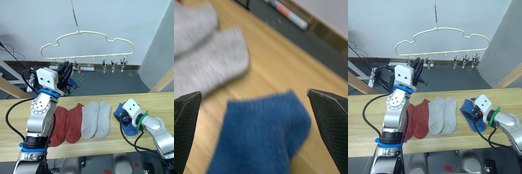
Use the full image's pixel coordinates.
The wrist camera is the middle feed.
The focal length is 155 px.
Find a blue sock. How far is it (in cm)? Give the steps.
Position in the image: (262, 134)
Edges: (220, 132), (308, 132)
Apparent size = 308 - 220 = 88 px
Real size ≈ 8.9 cm
Distance from the camera = focal length · real size / apparent size = 155 · 8.9 / 88 = 15.7 cm
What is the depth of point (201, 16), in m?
0.21
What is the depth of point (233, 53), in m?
0.19
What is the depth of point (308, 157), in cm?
14.7
